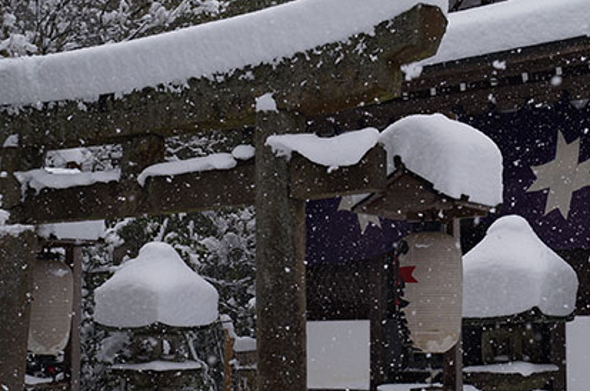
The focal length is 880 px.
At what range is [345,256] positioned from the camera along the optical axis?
36.0 feet

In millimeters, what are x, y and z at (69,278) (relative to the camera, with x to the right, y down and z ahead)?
(-2144, 814, 8756)

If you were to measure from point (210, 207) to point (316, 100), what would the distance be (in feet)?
5.16

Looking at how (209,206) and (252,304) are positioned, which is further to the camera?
(252,304)

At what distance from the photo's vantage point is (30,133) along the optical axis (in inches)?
308

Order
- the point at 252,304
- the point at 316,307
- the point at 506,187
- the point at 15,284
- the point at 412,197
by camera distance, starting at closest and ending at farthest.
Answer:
the point at 412,197, the point at 15,284, the point at 506,187, the point at 316,307, the point at 252,304

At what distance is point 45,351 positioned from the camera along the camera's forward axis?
345 inches

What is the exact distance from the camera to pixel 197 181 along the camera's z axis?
7.17m

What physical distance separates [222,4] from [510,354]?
411 inches

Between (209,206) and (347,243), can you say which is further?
(347,243)

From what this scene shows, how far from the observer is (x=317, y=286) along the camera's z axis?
11.5 m

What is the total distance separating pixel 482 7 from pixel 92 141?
4.80 m

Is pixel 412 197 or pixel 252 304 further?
pixel 252 304

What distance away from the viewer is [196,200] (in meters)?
7.19

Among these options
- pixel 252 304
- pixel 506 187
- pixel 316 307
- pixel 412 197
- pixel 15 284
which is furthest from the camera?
pixel 252 304

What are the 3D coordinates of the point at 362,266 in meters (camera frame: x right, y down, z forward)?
(0.86, 0.90, 11.15)

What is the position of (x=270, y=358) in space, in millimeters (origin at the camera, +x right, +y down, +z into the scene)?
(-163, 1148, 6170)

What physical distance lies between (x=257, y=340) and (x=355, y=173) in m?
1.39

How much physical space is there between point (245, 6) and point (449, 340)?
53.8 ft

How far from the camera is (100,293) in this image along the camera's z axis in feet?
34.5

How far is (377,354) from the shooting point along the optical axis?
35.2 ft

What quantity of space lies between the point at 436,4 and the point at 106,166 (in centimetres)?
796

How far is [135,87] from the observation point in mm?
7090
